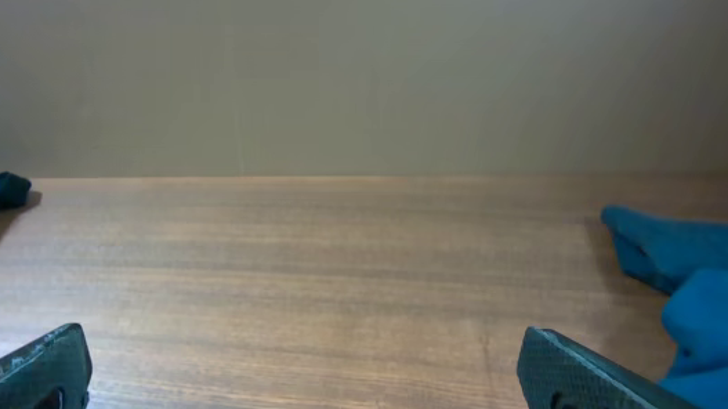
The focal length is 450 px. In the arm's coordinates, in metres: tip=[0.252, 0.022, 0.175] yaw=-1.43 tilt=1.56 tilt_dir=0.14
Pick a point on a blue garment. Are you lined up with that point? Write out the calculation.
Blue garment: pixel (695, 259)
Spot straight below the gripper: below the image
Error right in the image ≈ 0.277 m
Error up in the image ≈ 0.210 m
Image right, in the arm's axes = (cos(yaw), sin(yaw)) = (cos(-1.43), sin(-1.43)) = (0.140, -0.990)
Image up, in the arm's axes = (-sin(yaw), cos(yaw)) = (0.990, 0.140)
Move = error right × image right + error up × image up = 0.277 × (0.140, -0.990) + 0.210 × (0.990, 0.140) = (0.247, -0.245) m
New position = tip + move = (0.252, 0.022) + (0.247, -0.245) = (0.499, -0.223) m
Length of the move = √(0.247² + (-0.245)²) = 0.348 m
Lined up (within 0.02 m)? 0.348 ≥ 0.02, so no
